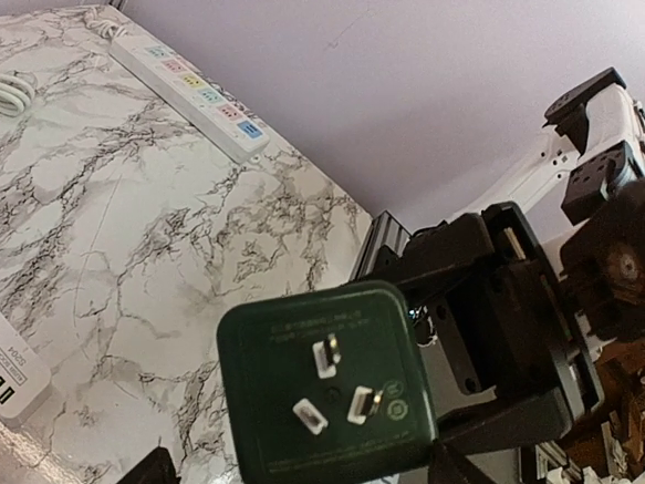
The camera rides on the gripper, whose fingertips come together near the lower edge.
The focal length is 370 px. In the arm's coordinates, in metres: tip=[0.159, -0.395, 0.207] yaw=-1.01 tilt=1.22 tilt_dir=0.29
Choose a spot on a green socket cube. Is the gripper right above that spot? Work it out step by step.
Green socket cube: pixel (267, 338)
Spot straight below the gripper: (301, 468)
Offset right in the picture ≈ -0.018 m
Offset up in the picture ≈ 0.031 m
Picture right, in the arm's axes = (cos(yaw), sin(yaw)) = (cos(-1.01), sin(-1.01)) = (0.532, -0.847)
Picture up, in the arm's axes = (-sin(yaw), cos(yaw)) = (0.847, 0.532)
Move = offset right × picture right + offset up × picture up = -0.018 × (0.532, -0.847) + 0.031 × (0.847, 0.532) = (0.017, 0.032) m
Goal = tip + move = (0.159, -0.395) + (0.017, 0.032) = (0.176, -0.363) m
Length of the move = √(0.017² + 0.032²) = 0.036 m
Lined up (within 0.02 m)? 0.036 ≥ 0.02, so no
